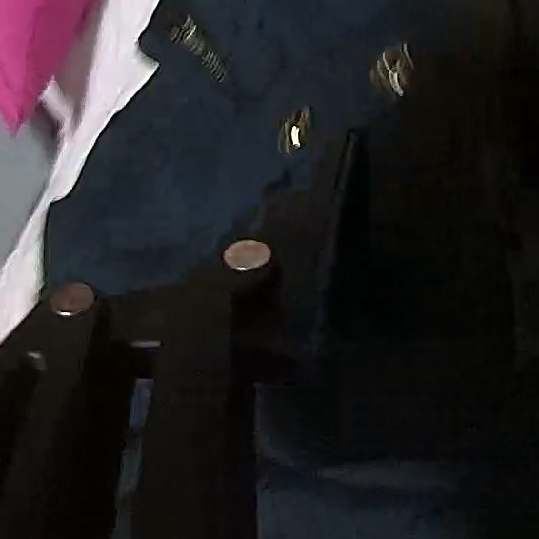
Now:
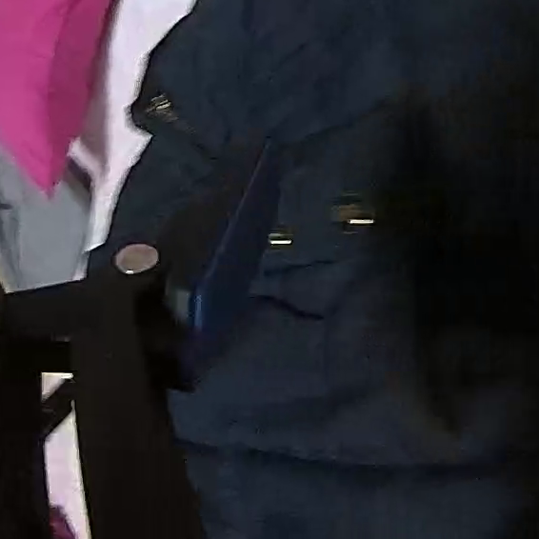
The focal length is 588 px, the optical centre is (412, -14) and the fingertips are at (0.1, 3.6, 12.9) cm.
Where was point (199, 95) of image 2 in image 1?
[244, 19]
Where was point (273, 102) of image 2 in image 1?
[350, 30]
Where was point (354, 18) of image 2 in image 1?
out of view
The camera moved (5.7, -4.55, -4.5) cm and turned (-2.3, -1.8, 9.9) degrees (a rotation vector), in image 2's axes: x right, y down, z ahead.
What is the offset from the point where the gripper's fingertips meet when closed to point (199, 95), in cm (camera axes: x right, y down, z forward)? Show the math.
In image 1: (244, 19)
Lens distortion: too large to triangulate
Depth ≈ 35.6 cm
Right of the camera ≈ -13.7 cm
Down from the camera ≈ 7.0 cm
From the fingertips = (right, down, depth) - fingertips = (-13.7, 7.0, 35.6) - (0.1, 3.6, 12.9) = (-13.8, 3.4, 22.7) cm
Is that point where the fingertips would close? no
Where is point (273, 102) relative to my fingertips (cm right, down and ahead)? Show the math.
In image 1: (350, 30)
Lens distortion: small
Corrected for the turn = (350, 30) rotated by (2.3, 1.8, -9.9) degrees = (375, 15)
Parallax in x = 375 - 273 = 102 px
Pixels from centre = 375 - 412 = -37 px
Depth = (focal length × move right - pixels from centre × move ahead) / parallax = (588 × 5.7 - (-37) × (-4.5)) / 102 = (3351.6 - 166.5) / 102 = 3185.1 / 102 = 31.2 cm
Right of the camera ≈ -7.6 cm
Down from the camera ≈ 6.4 cm
From the fingertips = (right, down, depth) - fingertips = (-7.6, 6.4, 31.2) - (0.1, 3.6, 12.9) = (-7.7, 2.8, 18.3) cm
Is that point where the fingertips would close? no
